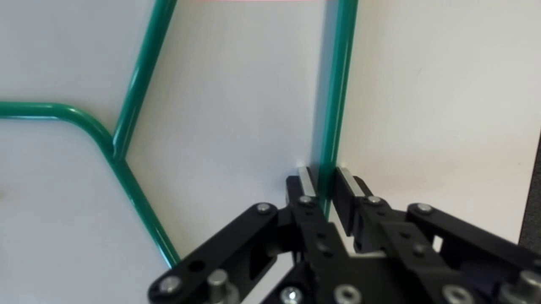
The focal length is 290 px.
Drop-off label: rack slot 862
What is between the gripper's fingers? A thin green rod is between the gripper's fingers.
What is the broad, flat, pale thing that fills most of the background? It looks like a white tabletop.
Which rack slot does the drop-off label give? The label gives rack slot 862.
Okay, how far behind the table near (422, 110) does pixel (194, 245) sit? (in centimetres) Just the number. 2.6
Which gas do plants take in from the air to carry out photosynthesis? Plants take in carbon dioxide for photosynthesis.
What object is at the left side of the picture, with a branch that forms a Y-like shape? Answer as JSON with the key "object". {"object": "green hanger-like bent rod"}
